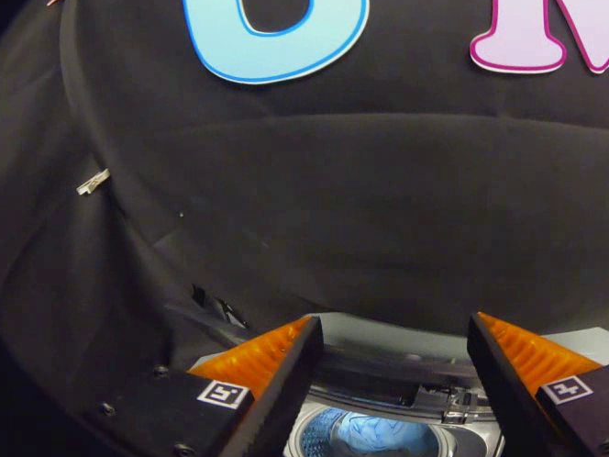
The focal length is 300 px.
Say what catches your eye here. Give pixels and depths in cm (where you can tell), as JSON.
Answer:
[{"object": "clothes", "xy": [372, 434]}, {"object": "black cloth wall", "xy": [390, 206], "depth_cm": 44.3}, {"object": "round drum", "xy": [316, 436]}, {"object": "lid", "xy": [390, 336]}]

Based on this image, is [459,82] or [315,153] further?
[315,153]

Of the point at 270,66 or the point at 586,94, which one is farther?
the point at 270,66

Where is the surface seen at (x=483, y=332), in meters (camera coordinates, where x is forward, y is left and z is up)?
(0.108, -0.074, -0.056)

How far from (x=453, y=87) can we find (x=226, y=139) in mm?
364

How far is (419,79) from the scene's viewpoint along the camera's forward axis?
0.941ft

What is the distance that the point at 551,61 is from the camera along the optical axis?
193mm

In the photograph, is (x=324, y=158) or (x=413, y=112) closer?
(x=413, y=112)

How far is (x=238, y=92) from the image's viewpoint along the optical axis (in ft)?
1.31

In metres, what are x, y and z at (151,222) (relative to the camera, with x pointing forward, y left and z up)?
(0.824, 0.468, 0.007)

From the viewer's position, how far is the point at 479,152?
316 mm

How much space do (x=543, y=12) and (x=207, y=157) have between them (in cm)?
57.2

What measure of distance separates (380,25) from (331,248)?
436 millimetres

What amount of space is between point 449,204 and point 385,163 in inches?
4.59

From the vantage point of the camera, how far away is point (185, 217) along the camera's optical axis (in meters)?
0.73

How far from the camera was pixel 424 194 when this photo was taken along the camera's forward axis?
0.40 m

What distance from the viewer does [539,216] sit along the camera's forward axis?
337mm

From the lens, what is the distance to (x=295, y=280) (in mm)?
708
